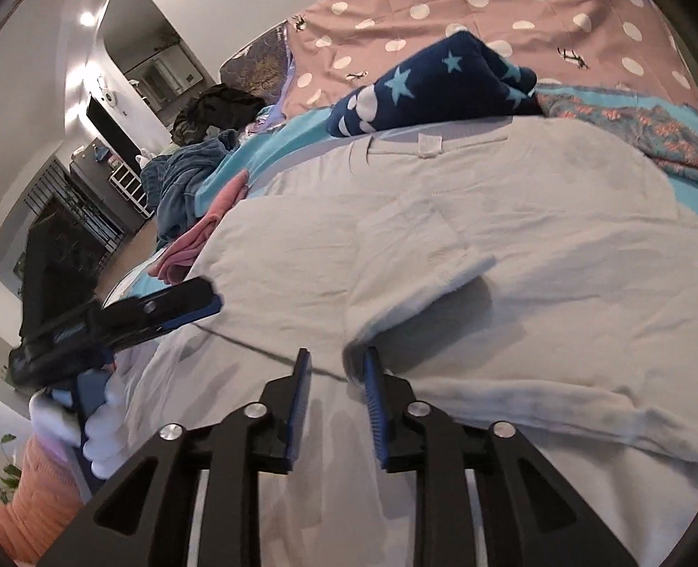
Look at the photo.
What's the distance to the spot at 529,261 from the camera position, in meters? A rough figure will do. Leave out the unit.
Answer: 0.13
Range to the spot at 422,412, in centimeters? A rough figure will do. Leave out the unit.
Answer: 8
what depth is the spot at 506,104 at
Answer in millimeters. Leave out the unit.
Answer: 253
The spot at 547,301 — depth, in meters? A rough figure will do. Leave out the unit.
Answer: 0.12
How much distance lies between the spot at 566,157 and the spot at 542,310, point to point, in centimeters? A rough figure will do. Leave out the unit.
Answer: 14
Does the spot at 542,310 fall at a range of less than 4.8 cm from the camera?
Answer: Nope
